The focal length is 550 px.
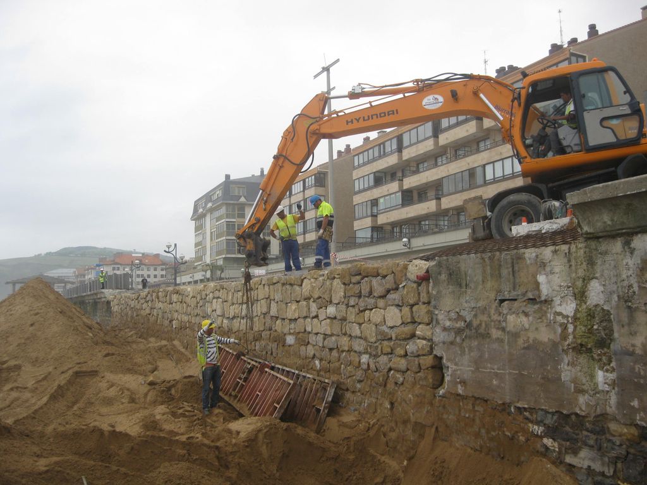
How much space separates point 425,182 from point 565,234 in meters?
34.0

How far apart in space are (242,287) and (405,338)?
4.94 m

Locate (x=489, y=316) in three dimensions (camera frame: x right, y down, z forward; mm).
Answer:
(1669, 744, 5559)

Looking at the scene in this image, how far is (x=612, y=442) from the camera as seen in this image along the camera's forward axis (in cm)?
451

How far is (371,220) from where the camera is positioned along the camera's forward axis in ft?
145

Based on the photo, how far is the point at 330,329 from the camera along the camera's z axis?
8086 mm

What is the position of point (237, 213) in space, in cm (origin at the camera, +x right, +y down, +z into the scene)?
(-1039, -356, 6725)

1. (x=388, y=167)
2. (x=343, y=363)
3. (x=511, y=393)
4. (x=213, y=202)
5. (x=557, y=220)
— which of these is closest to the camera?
(x=511, y=393)

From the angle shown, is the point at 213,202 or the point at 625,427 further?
the point at 213,202

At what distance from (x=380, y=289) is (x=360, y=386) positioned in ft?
4.49

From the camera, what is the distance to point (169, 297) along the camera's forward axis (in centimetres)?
1530

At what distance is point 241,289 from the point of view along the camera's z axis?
10.9m

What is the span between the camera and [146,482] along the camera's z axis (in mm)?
5797

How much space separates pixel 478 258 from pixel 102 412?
677 centimetres

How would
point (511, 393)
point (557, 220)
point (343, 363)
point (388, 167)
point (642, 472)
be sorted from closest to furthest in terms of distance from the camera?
point (642, 472), point (511, 393), point (557, 220), point (343, 363), point (388, 167)

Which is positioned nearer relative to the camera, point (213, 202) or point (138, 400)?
point (138, 400)

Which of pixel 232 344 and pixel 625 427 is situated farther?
pixel 232 344

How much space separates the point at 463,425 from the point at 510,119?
480 centimetres

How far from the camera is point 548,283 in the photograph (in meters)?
5.04

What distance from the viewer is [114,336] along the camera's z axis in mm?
16719

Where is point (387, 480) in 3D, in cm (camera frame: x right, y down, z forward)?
(73, 271, 631)

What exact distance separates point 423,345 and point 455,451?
3.88 ft

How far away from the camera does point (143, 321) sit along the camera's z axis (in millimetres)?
17734
